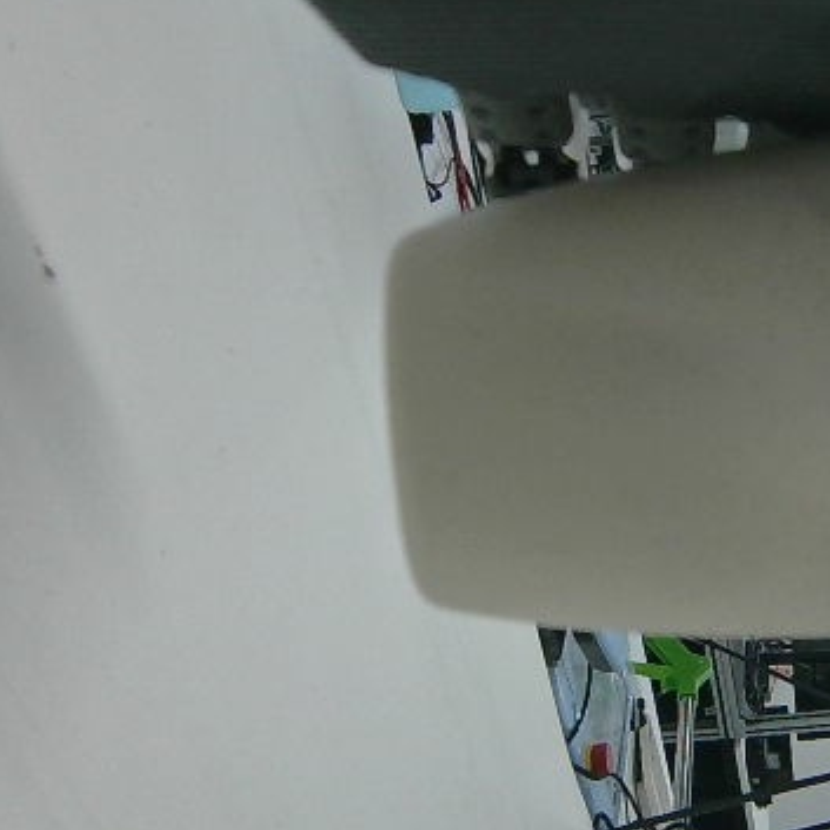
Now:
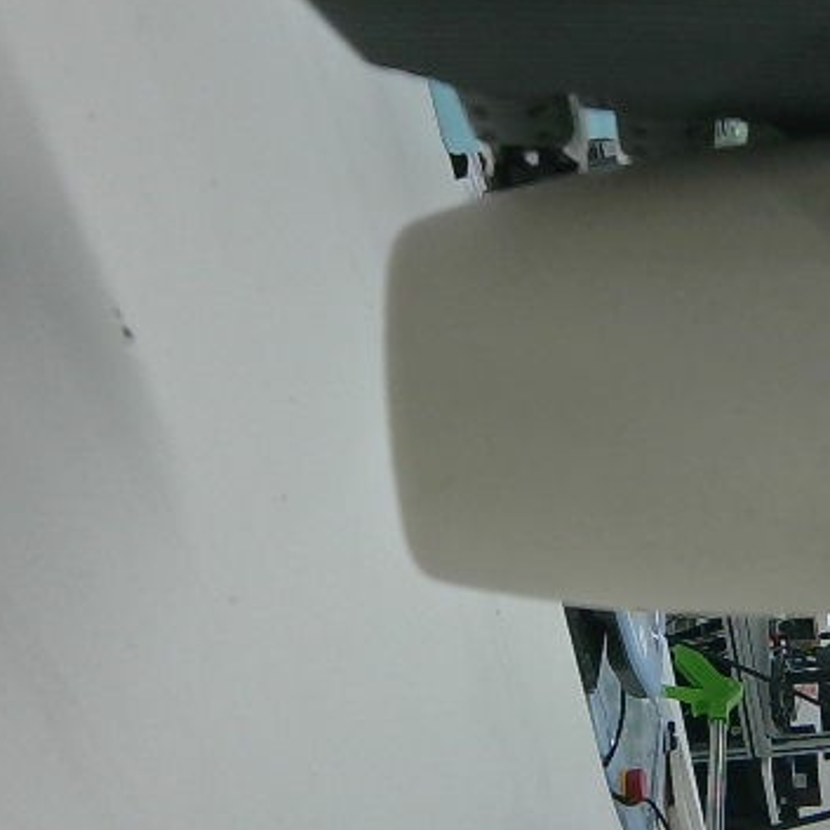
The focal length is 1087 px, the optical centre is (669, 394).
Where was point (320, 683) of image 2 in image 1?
[261, 643]
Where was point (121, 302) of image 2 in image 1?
[42, 238]
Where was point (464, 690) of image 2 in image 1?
[418, 656]
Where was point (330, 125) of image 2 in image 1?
[278, 72]
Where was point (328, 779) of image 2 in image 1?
[268, 741]
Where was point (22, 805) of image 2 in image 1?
out of view
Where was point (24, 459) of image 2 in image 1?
out of view
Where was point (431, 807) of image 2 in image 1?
[381, 774]
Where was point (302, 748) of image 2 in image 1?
[240, 709]
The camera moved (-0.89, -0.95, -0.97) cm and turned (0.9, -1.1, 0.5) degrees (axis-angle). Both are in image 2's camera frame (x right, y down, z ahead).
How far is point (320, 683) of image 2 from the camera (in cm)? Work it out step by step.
Same point in image 1: (261, 643)
Lens distortion: small
Without the rotation = (261, 643) rotated by (-0.9, 1.1, -0.5) degrees = (285, 663)
Disparity in x = 285 - 320 = -35 px
Pixels from centre = 285 - 669 = -384 px
Depth = (focal length · move right - pixels from centre · move ahead) / disparity = (1087 · (-0.89) - (-384) · (-0.97)) / (-35) = (-967.43 - 372.48) / (-35) = -1339.91 / (-35) = 38.3 cm
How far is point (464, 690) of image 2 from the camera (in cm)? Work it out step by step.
Same point in image 1: (418, 656)
Lens distortion: small
Without the rotation = (418, 656) rotated by (-0.9, 1.1, -0.5) degrees = (441, 675)
Disparity in x = 441 - 464 = -23 px
Pixels from centre = 441 - 669 = -228 px
Depth = (focal length · move right - pixels from centre · move ahead) / disparity = (1087 · (-0.89) - (-228) · (-0.97)) / (-23) = (-967.43 - 221.16) / (-23) = -1188.59 / (-23) = 51.7 cm
